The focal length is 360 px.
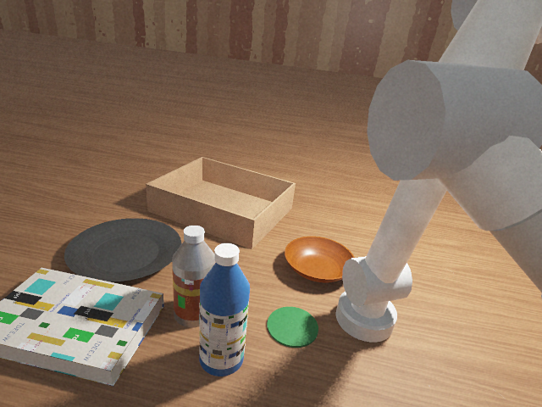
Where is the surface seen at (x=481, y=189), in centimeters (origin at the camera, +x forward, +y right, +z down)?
(22.5, 13.0, -0.9)

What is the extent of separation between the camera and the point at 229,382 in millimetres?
504

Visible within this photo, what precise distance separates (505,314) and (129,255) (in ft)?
2.390

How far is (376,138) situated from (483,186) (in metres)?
0.074

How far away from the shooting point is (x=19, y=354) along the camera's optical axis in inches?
19.43

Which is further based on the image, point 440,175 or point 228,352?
point 228,352

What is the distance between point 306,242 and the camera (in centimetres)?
78.8

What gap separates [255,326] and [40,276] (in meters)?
0.368

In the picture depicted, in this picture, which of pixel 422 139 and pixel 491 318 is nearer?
pixel 422 139

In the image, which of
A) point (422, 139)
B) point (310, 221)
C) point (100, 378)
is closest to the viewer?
point (422, 139)

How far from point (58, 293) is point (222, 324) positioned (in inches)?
11.70

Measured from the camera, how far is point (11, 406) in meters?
0.447

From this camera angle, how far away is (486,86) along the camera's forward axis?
0.210 m

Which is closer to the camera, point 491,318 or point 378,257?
point 378,257

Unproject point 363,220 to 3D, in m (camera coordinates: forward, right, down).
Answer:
(0.953, 0.243, 0.043)

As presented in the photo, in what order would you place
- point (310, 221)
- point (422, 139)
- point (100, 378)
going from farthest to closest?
point (310, 221) > point (100, 378) > point (422, 139)

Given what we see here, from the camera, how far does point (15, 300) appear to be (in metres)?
0.557

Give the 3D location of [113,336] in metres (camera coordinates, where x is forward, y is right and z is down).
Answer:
(0.516, -0.224, 0.188)

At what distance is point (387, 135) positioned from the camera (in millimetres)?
246

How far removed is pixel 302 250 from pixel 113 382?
429mm

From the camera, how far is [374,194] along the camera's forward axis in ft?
3.608

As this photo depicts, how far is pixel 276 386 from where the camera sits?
0.507 meters

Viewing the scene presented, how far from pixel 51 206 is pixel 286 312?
62.3cm
